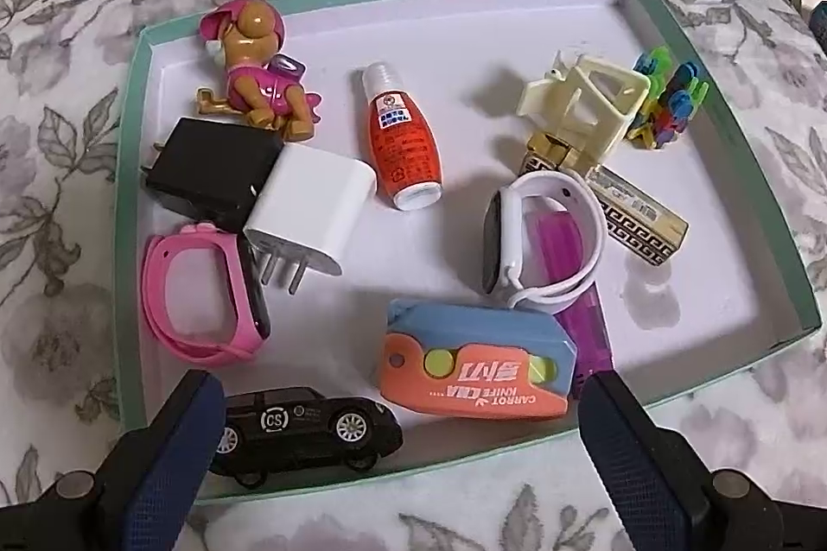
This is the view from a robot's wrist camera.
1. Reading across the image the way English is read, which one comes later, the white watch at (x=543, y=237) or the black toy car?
the white watch
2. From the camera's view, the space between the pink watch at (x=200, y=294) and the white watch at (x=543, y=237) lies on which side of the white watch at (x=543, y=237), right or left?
left
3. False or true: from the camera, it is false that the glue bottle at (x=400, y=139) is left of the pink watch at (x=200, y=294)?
true
